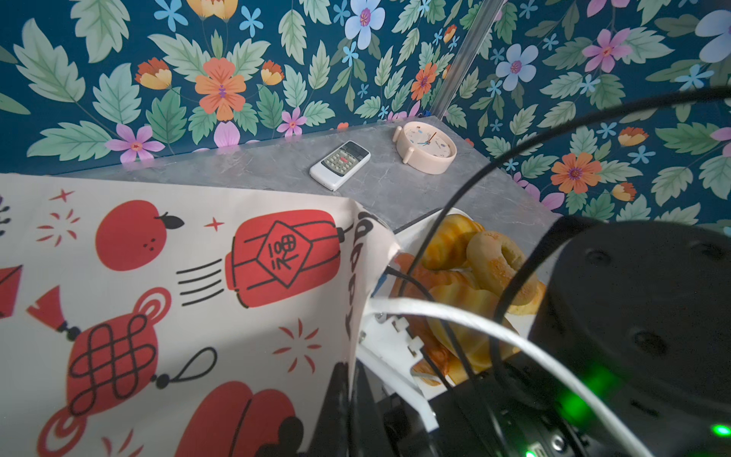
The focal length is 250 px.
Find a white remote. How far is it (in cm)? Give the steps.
Pixel: (333, 170)
Edge pixels: (330, 153), (350, 176)
Size in the image = √((350 − 330)² + (176 − 153)²) = 30 px
Actual size ≈ 5.6 cm
Depth = focal length × actual size / size in the image = 250 × 5.6 / 30 = 46.7 cm
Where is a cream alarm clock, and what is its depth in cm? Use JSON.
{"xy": [425, 146], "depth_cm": 53.2}
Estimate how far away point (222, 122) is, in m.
0.408
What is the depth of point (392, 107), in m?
0.638
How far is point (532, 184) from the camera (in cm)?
64.8
